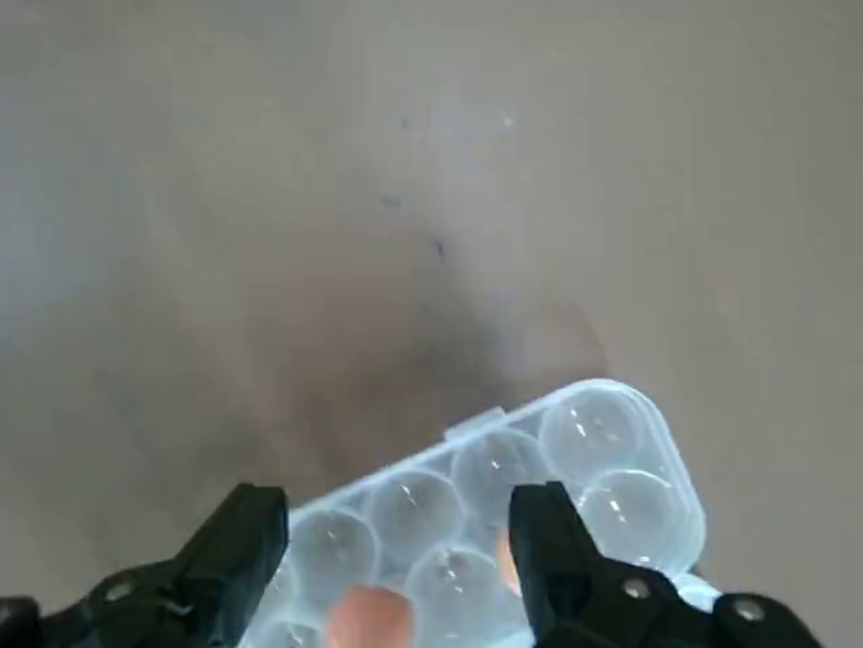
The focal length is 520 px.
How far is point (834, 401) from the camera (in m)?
0.276
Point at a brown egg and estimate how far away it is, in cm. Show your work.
Position in the image: (372, 617)
Edge pixels: (329, 616), (413, 616)
Size in the image = 413 − 329 = 84 px
Actual size ≈ 4.2 cm
Depth = focal length × actual size / size in the image = 520 × 4.2 / 84 = 26.0 cm
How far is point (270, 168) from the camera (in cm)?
26.2
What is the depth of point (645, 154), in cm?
25.9
